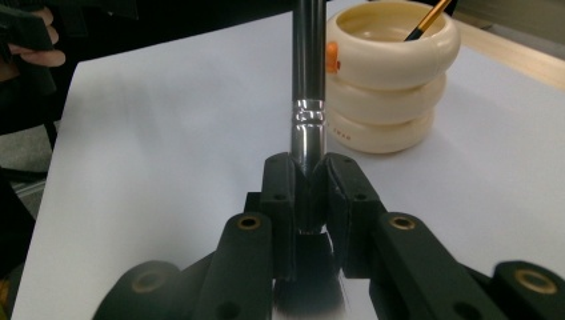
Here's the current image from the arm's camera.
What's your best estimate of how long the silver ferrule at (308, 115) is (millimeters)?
23
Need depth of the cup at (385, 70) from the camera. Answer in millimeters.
191
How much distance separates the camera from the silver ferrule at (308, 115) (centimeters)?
8.3
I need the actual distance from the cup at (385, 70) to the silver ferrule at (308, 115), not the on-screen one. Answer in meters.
0.133
